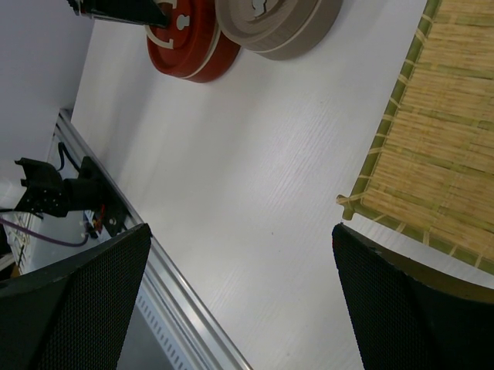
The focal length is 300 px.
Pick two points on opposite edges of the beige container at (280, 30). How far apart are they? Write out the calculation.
Real span ≈ 10.5 cm
Edge pixels: (222, 30), (329, 30)
Span in pixels = 329 - 222 = 107 px
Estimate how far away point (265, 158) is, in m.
0.350
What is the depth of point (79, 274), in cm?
8.8
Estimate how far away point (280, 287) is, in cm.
33.9
